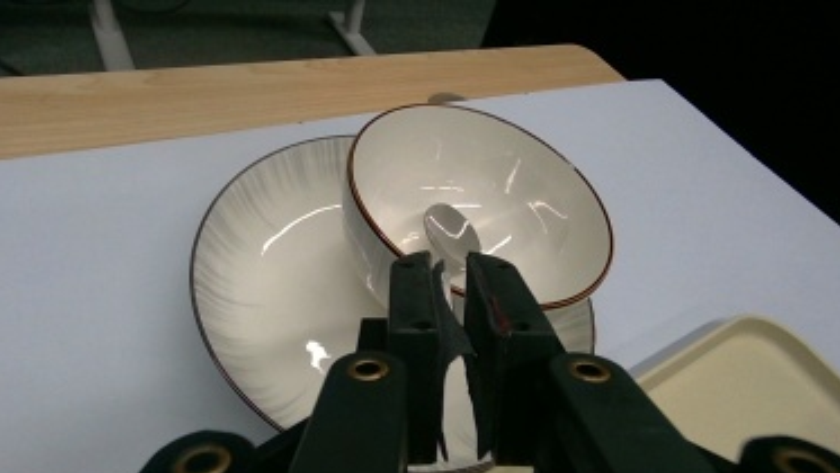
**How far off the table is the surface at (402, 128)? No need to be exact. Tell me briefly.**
Its height is 7 cm.

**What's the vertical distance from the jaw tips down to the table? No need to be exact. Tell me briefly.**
I'd estimate 11 cm.

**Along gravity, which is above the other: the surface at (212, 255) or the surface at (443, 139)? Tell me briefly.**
The surface at (443, 139) is higher.

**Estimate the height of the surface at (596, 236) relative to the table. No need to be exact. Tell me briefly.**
Its height is 7 cm.

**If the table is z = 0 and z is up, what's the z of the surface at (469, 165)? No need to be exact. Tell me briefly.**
Its height is 5 cm.

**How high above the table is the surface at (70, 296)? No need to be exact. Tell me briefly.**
Its height is 0 cm.

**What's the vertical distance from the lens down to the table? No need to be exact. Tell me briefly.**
The camera is at 20 cm.

